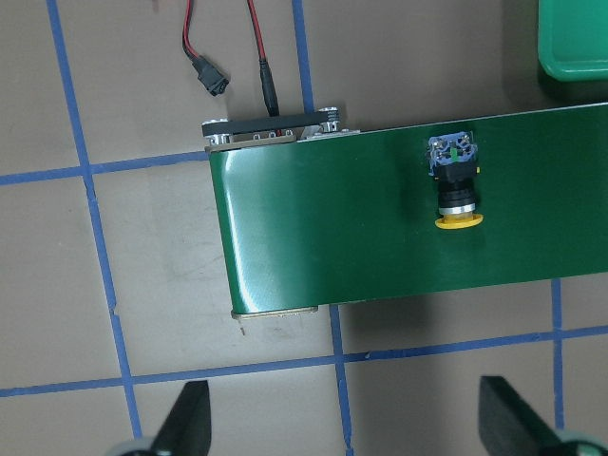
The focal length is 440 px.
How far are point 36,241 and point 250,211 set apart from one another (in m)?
0.255

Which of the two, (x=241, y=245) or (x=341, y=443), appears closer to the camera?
(x=241, y=245)

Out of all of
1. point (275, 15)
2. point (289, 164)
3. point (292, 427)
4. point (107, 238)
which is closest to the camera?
point (289, 164)

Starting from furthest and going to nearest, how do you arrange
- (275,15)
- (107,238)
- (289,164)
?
(107,238) → (275,15) → (289,164)

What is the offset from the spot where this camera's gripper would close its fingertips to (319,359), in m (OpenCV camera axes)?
(0.002, 0.087, 0.330)

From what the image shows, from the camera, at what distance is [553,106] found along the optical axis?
441mm

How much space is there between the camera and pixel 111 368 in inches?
19.55

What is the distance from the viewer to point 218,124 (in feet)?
1.248

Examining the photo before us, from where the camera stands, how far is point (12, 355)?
0.496 meters

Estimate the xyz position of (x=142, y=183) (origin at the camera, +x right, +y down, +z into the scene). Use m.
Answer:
(-0.171, -0.048, 0.461)

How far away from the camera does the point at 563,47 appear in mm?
431

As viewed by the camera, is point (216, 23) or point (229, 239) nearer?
point (229, 239)

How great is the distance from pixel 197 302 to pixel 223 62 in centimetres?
25.3

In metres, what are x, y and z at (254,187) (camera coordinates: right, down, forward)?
(-0.046, -0.037, 0.389)

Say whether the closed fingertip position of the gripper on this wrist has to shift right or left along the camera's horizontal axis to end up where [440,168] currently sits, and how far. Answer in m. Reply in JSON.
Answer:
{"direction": "right", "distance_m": 0.100}

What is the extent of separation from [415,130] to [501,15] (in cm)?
16.4

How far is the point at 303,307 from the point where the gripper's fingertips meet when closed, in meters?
0.245

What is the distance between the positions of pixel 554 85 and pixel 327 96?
0.743ft

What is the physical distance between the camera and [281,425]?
1.657 ft

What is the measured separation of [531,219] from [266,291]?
24.5 cm

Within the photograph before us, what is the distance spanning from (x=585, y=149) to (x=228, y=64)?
339 millimetres

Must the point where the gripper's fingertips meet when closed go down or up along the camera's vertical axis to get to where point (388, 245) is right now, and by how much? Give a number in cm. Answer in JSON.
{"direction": "up", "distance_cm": 4.3}

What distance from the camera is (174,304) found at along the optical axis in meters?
0.483

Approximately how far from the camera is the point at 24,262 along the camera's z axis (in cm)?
47.8

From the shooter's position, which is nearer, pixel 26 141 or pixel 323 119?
pixel 323 119

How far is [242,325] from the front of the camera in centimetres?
48.6

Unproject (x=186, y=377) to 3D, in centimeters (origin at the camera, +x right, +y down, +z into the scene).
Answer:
(-13.5, 16.7, 49.7)
